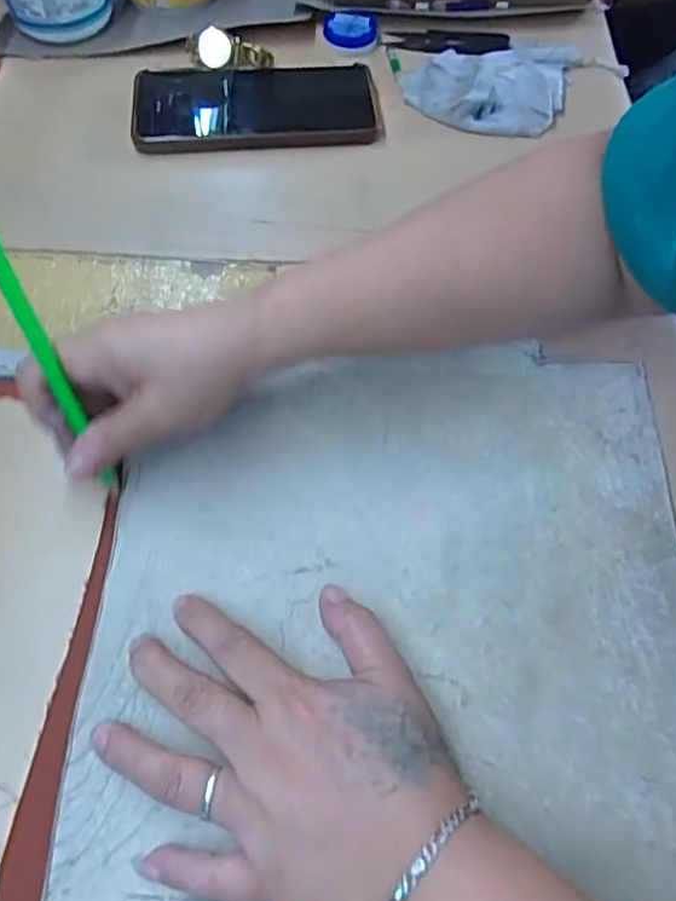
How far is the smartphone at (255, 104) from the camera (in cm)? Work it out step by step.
Opposite edges: (131, 114), (377, 102)
Actual size across the line of sight ≈ 17.6 cm
Apparent size = √((377 - 131)² + (114 - 102)²) = 246 px
Focal length ≈ 690 px
Distance from the camera = focal length × actual size / apparent size = 690 × 17.6 / 246 = 49.4 cm
